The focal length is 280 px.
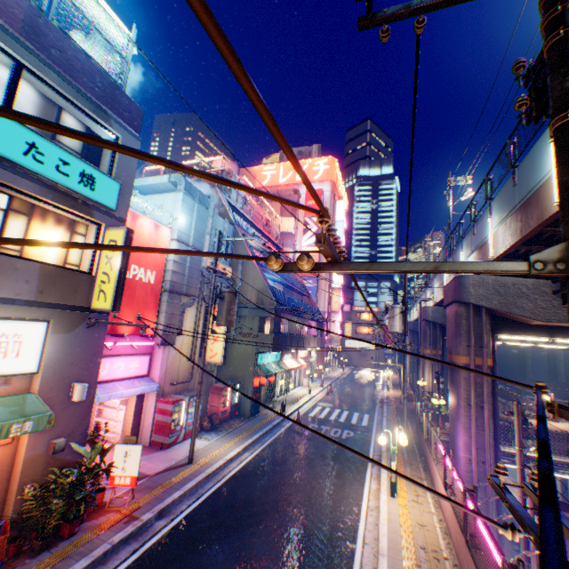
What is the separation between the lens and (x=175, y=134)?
68.2m

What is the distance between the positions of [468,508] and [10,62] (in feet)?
38.5

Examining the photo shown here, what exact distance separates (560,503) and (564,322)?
8.04 m

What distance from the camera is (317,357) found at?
38969mm

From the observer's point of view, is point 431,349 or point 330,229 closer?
point 330,229

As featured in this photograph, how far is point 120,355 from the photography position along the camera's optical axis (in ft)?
39.5

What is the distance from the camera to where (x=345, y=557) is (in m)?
7.55

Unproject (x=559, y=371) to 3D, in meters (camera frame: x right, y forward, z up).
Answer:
(59.09, 61.09, -18.61)

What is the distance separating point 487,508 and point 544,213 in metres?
13.3

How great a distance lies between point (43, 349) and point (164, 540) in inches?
237

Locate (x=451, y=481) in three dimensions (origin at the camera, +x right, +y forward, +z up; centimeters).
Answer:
(523, 893, -618)

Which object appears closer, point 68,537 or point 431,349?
point 68,537

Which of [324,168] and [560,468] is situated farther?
[324,168]

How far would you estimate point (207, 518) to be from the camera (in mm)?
8648

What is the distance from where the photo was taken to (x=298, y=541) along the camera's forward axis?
26.2 ft

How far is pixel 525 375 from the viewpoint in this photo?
74.7m

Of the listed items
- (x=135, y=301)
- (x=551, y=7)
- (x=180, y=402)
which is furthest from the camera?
(x=180, y=402)

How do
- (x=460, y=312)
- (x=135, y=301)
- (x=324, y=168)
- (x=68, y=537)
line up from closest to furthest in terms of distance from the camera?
(x=68, y=537), (x=135, y=301), (x=460, y=312), (x=324, y=168)

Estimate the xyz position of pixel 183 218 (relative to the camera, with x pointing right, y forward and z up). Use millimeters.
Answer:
(-5007, 14117, 3287)

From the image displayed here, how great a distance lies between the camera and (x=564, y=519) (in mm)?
2371

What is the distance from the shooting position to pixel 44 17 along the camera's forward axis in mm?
7086

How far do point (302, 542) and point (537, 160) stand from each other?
1308 centimetres

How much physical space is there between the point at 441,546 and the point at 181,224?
50.0 ft
